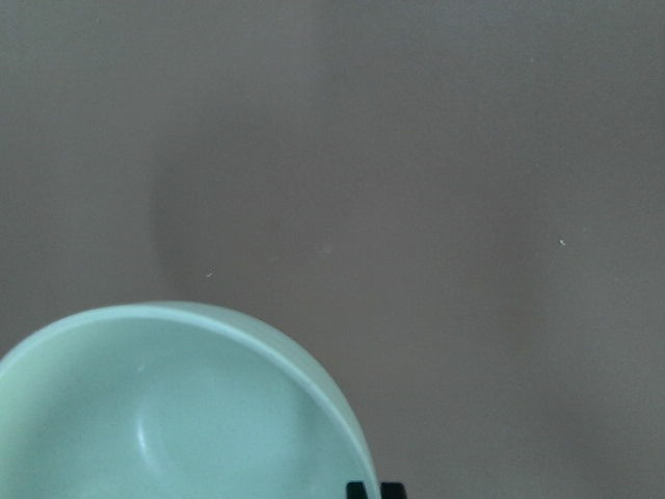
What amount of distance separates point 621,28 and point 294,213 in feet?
0.615

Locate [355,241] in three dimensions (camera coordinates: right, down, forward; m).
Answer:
(0.013, -0.004, 0.272)

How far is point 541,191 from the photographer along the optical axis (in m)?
0.244

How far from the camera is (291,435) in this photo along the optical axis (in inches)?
7.76

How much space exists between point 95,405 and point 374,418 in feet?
0.507

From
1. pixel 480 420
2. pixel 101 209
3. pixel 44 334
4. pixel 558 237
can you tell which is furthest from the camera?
pixel 101 209

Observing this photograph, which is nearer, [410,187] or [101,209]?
[410,187]

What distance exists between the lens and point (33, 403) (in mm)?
184

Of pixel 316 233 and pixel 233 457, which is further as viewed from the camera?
pixel 316 233

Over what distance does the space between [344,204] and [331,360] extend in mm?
93

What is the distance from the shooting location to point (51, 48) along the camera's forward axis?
12.11 inches

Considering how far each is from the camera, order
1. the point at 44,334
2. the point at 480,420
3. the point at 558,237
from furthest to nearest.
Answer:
1. the point at 480,420
2. the point at 558,237
3. the point at 44,334

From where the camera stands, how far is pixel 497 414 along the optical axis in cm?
26.4

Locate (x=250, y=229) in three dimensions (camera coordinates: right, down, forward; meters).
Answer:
(-0.050, -0.011, 0.288)

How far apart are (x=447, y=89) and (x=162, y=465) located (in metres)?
0.222

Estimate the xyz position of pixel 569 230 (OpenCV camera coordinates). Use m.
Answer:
(0.119, -0.009, 0.243)

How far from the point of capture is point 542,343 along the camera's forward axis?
25.3cm

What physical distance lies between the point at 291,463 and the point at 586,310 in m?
0.165

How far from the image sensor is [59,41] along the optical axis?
305 mm

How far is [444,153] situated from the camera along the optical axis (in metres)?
0.254

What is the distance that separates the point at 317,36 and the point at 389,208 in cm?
10.2

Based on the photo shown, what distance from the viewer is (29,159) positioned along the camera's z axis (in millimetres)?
323

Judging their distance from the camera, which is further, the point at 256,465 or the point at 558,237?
the point at 558,237
